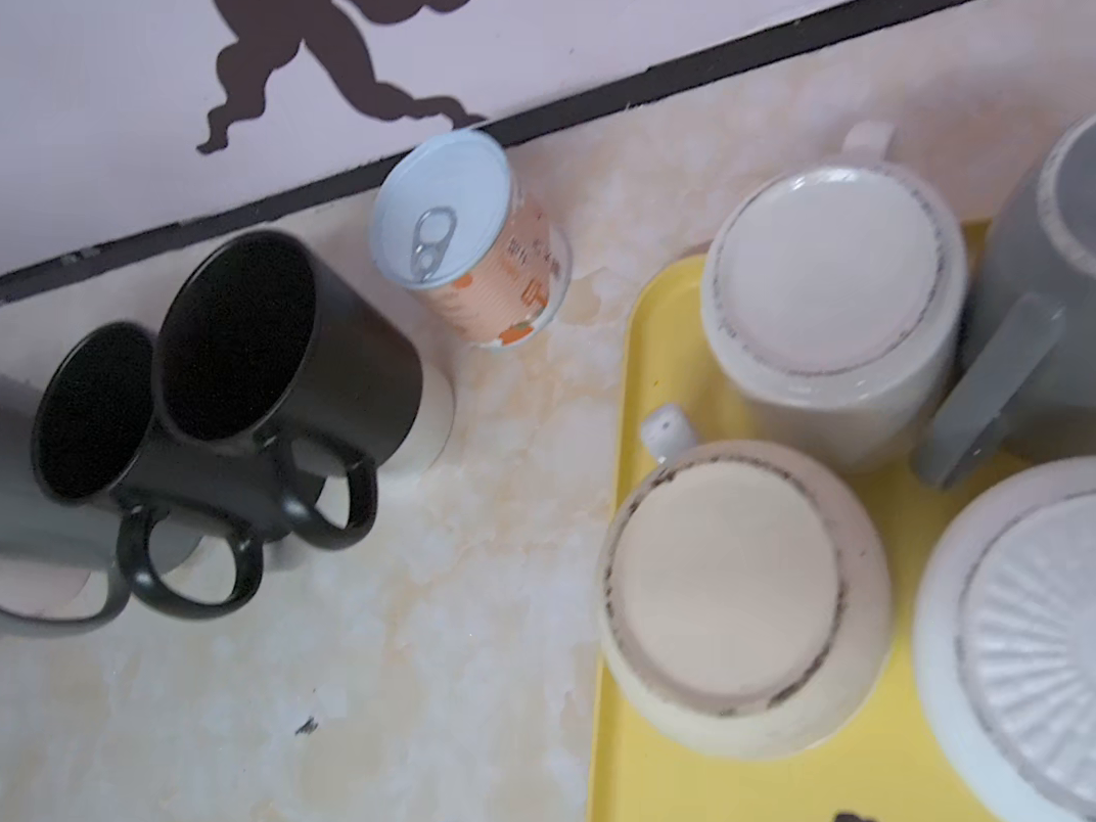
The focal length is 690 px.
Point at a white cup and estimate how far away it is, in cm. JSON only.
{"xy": [833, 280], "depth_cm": 21.2}
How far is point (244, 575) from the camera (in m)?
0.346
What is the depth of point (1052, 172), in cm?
17.7
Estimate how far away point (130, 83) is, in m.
0.414
